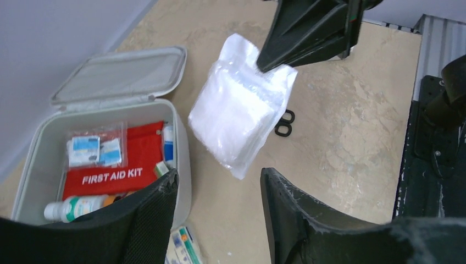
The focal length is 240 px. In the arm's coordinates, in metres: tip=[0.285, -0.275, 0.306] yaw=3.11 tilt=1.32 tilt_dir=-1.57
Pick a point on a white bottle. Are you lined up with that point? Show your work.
White bottle: pixel (64, 211)
Where the gripper would land if it went straight down: (247, 229)
Gap right in the image ≈ -0.298 m
Gap up in the image ≈ 0.021 m
Image right, in the arm's axes = (cos(yaw), sin(yaw)) = (cos(3.11), sin(3.11)) = (-1.000, 0.032)
Image up, in the arm's axes = (-sin(yaw), cos(yaw)) = (-0.032, -1.000)
Move = gap right × image right + gap up × image up = -0.298 × (-1.000, 0.032) + 0.021 × (-0.032, -1.000) = (0.297, -0.031) m
New position = tip + move = (0.285, -0.275) + (0.297, -0.031) = (0.582, -0.306) m
Length of the move = √(0.297² + (-0.031)²) = 0.299 m
Lined up (within 0.02 m)? 0.299 ≥ 0.02, so no
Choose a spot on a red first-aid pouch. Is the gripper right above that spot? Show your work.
Red first-aid pouch: pixel (91, 181)
Where the gripper would land if it went straight down: (247, 229)
Gap right in the image ≈ -0.285 m
Gap up in the image ≈ 0.079 m
Image right, in the arm's axes = (cos(yaw), sin(yaw)) = (cos(3.11), sin(3.11)) = (-1.000, 0.032)
Image up, in the arm's axes = (-sin(yaw), cos(yaw)) = (-0.032, -1.000)
Move = gap right × image right + gap up × image up = -0.285 × (-1.000, 0.032) + 0.079 × (-0.032, -1.000) = (0.282, -0.088) m
New position = tip + move = (0.285, -0.275) + (0.282, -0.088) = (0.567, -0.363) m
Length of the move = √(0.282² + (-0.088)²) = 0.295 m
Lined up (within 0.02 m)? 0.295 ≥ 0.02, so no
